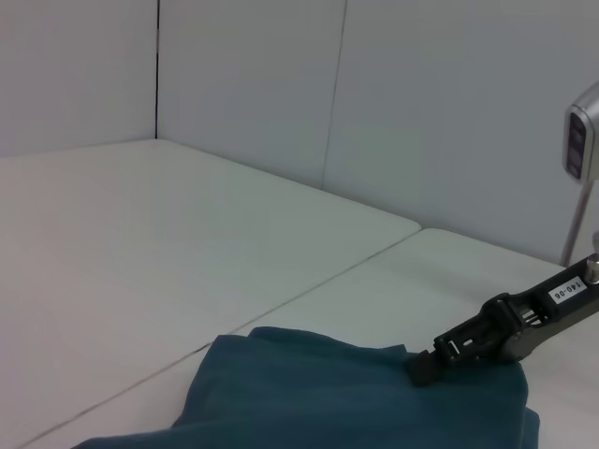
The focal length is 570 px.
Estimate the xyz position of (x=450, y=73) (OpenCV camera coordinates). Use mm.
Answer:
(217, -214, 790)

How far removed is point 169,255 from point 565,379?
1.360 ft

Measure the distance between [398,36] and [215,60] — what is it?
0.348 meters

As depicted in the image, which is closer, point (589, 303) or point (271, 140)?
point (589, 303)

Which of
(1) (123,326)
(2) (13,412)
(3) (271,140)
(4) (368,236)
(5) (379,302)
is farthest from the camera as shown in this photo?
(3) (271,140)

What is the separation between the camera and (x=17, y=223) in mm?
675

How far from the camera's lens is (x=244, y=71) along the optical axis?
3.239ft

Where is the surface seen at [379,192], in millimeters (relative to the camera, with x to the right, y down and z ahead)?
(137, -57, 903)

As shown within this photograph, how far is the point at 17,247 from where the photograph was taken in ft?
2.024

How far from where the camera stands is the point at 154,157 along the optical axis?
3.308ft

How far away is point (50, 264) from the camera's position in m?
0.589

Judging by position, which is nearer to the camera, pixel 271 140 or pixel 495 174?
pixel 495 174

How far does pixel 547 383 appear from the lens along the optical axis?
1.618 feet

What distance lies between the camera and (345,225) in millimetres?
807

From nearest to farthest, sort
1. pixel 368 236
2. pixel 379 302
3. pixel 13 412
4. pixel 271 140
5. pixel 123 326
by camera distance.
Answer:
pixel 13 412, pixel 123 326, pixel 379 302, pixel 368 236, pixel 271 140

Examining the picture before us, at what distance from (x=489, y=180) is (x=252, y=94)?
42.8 cm

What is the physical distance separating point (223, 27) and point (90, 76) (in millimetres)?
241

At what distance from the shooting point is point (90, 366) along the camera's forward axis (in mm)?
442

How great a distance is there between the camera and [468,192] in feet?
2.691

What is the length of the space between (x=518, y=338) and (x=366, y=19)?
565 millimetres

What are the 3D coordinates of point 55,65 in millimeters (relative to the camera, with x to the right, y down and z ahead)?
(-379, -260, 921)

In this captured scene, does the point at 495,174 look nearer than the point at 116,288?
No

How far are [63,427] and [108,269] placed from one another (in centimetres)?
23.6
